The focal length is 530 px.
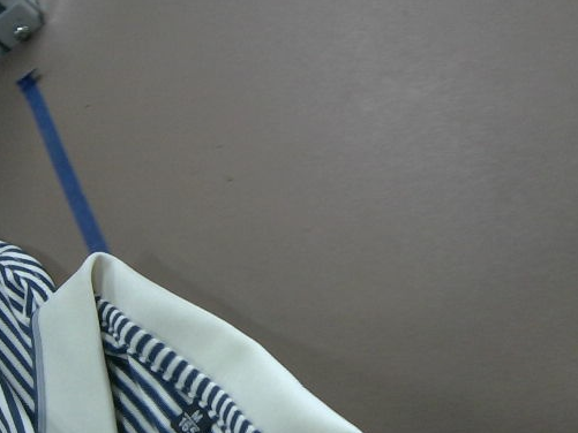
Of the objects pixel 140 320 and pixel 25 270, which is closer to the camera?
pixel 140 320

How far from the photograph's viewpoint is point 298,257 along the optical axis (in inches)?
9.12

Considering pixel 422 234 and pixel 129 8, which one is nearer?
pixel 422 234

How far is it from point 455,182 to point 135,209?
15.7cm

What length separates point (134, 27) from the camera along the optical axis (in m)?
0.330

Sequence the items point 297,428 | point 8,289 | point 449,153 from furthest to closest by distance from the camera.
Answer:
point 8,289
point 449,153
point 297,428

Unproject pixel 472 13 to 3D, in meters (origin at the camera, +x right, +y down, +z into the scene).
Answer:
(0.087, -0.096, 0.249)

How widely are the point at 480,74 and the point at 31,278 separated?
0.226 metres

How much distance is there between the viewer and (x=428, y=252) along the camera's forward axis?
0.695ft

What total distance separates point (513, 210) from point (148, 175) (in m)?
0.178

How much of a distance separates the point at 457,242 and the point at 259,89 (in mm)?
131

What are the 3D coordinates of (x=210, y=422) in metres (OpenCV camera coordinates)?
(-0.028, 0.073, 0.190)

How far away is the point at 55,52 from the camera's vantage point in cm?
34.5

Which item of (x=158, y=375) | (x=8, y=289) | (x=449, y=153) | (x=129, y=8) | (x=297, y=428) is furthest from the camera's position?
(x=129, y=8)

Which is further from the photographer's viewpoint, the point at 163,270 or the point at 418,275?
the point at 163,270

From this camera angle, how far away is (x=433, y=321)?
0.659ft

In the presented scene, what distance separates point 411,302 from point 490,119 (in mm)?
87

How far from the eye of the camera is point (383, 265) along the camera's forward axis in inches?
8.52

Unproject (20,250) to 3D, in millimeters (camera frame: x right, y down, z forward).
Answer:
(-137, 17, 277)

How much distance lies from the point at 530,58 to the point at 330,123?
0.092 m

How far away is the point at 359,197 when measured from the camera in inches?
9.16

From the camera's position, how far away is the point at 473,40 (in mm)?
243

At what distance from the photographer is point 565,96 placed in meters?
0.217
